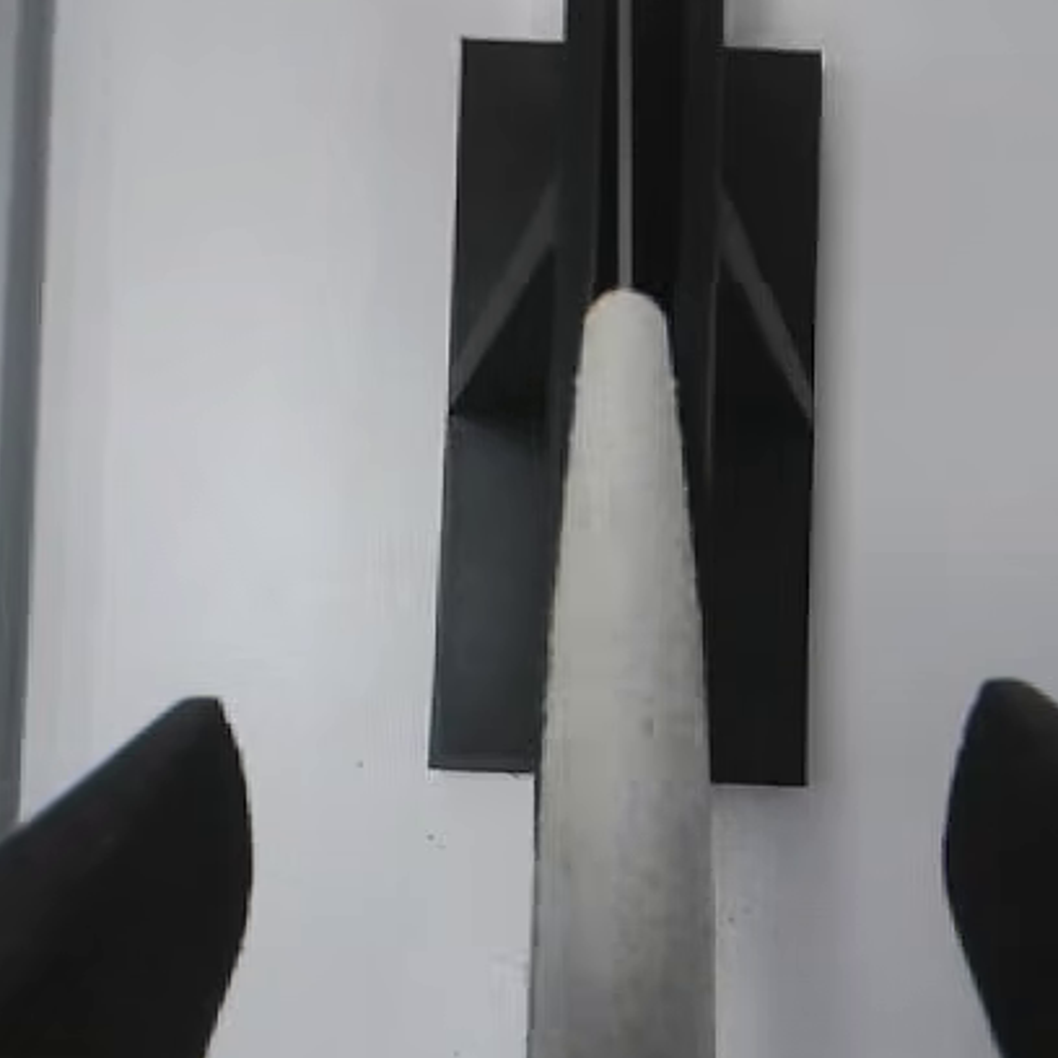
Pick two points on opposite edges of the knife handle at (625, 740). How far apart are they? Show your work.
Actual span ≈ 1.7 cm
Opposite edges: (543, 740), (706, 740)
Apparent span = 706 - 543 = 163 px
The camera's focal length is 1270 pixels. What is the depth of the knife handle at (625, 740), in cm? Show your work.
Depth = focal length × actual span / apparent span = 1270 × 1.7 / 163 = 13.2 cm
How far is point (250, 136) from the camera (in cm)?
27.6
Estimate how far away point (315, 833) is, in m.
0.265
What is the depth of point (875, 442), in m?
0.273
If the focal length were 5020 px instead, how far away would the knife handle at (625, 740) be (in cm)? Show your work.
Depth = focal length × actual span / apparent span = 5020 × 1.7 / 163 = 52.4 cm
